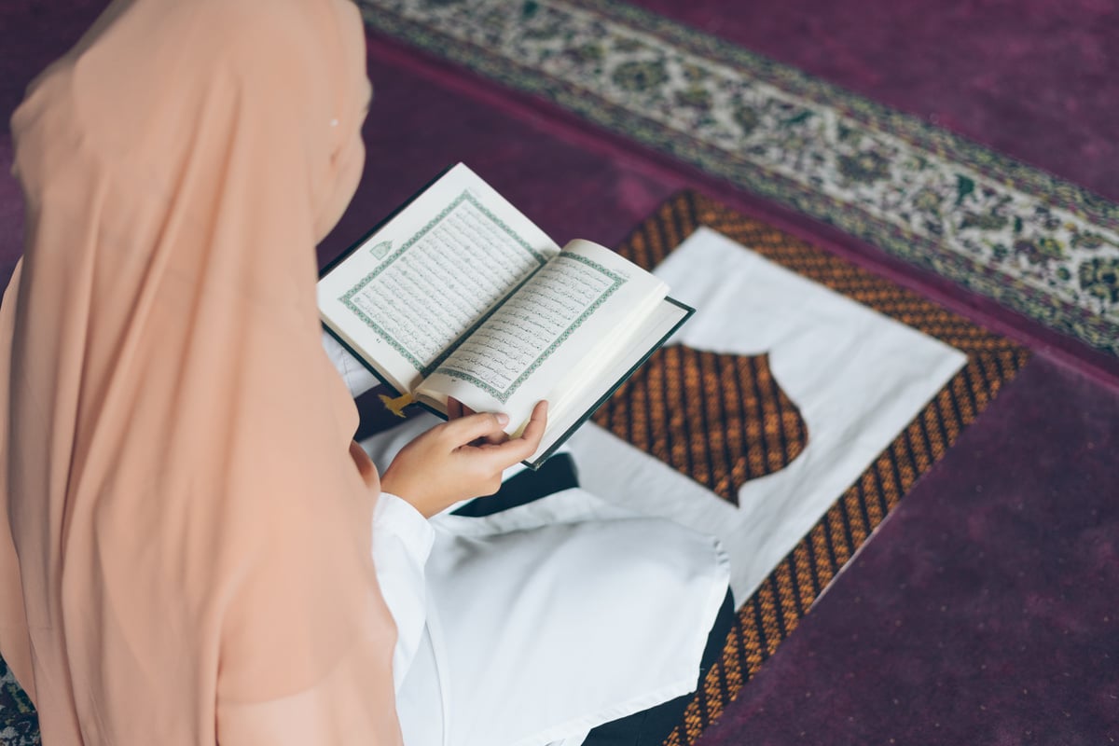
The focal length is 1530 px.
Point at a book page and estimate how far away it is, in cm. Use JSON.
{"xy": [545, 331], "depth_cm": 118.5}
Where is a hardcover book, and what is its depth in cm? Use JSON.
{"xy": [492, 311], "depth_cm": 122.7}
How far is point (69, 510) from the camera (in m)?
0.967
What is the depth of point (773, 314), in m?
1.687
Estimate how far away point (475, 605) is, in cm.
112.9
